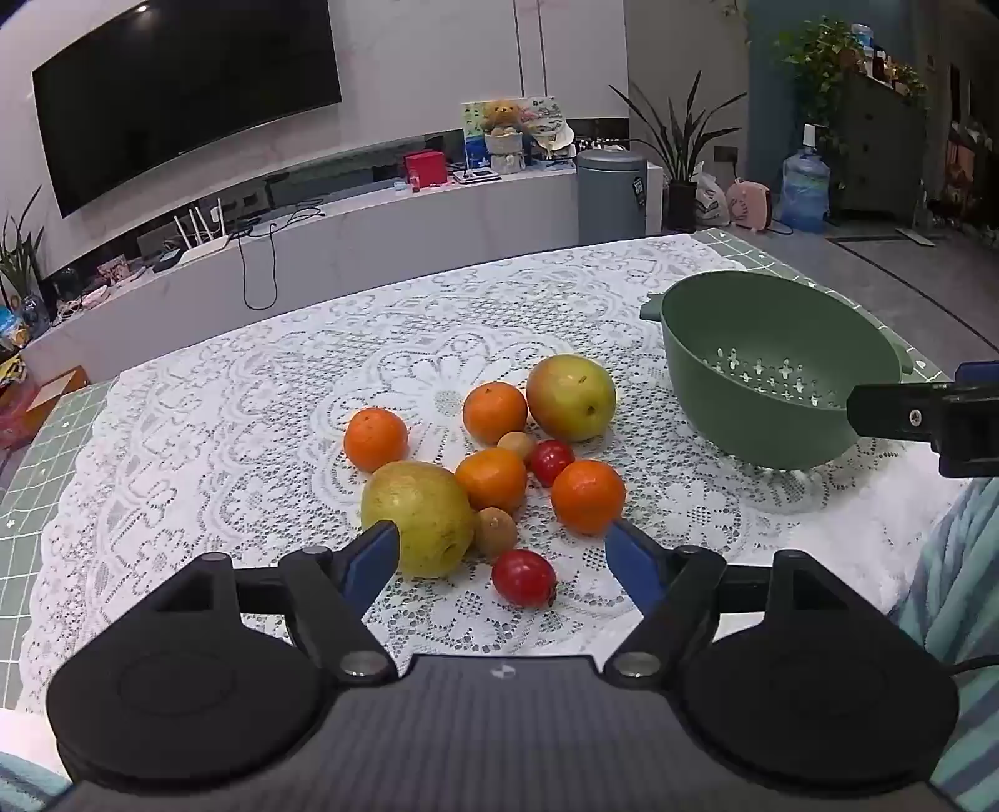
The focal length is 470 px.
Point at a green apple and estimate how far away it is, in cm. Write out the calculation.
Location: (570, 393)
Edges: (526, 398), (615, 398)
Apparent size = 615 - 526 = 89 px
Physical size ~ 6.2 cm
Distance = focal length * physical size / apparent size = 470 * 6.2 / 89 = 32.7 cm
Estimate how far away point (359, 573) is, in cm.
10.4
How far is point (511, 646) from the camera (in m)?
0.226
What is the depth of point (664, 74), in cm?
159.9
